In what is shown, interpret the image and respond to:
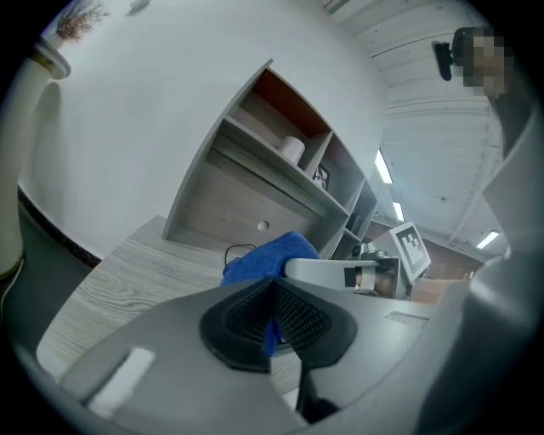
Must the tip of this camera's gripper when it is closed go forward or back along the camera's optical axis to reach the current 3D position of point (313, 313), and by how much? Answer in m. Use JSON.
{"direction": "back", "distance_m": 0.048}

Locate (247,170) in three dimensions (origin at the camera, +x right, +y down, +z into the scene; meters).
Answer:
(-0.084, -0.165, 0.445)

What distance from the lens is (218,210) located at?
0.439m

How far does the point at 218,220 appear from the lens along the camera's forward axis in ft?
1.470

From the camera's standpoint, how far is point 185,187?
0.271 m

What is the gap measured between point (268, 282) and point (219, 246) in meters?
0.356

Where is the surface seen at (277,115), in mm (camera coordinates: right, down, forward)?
(26, -394, 428)

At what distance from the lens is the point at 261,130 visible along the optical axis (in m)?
0.425

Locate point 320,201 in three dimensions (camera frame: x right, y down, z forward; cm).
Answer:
(23.7, -6.9, 59.4)

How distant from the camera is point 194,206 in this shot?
15.68 inches

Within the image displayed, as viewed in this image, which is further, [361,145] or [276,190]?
[361,145]

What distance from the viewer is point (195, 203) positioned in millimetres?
399

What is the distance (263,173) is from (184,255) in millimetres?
362

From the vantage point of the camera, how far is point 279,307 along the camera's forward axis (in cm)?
9.5

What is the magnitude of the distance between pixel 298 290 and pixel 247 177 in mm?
432

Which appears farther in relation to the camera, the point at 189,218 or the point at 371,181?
the point at 371,181

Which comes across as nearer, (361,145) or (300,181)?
(300,181)

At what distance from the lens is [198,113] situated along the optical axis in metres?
0.343

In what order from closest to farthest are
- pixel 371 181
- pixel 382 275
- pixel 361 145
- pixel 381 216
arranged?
pixel 382 275
pixel 361 145
pixel 371 181
pixel 381 216

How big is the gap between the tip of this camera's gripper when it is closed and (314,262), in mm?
41

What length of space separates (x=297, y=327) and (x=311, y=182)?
408mm

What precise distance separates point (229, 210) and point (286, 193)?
245 millimetres

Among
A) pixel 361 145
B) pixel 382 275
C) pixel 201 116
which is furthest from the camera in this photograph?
pixel 361 145

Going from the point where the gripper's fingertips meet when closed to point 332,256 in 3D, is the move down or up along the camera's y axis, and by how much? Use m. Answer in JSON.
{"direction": "down", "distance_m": 0.219}

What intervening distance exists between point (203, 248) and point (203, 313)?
1.102 ft

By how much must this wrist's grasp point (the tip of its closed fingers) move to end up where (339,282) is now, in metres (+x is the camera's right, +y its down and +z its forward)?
(0.060, 0.013, 0.000)

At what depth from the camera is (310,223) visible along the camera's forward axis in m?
0.644
